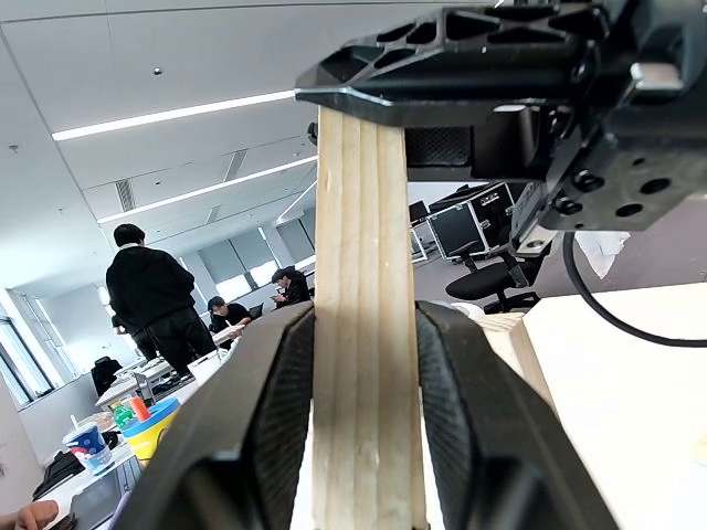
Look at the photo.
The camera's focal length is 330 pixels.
The direct distance between the surface at (x=355, y=400) and the surface at (x=652, y=126) works out to 5 inches.
The picture puts the surface at (x=355, y=400) at a depth of 3 inches.
The distance from the camera to the surface at (x=593, y=445) is 14 inches.
The distance separating the surface at (x=472, y=113) and the surface at (x=650, y=158) is roughly 2 inches.
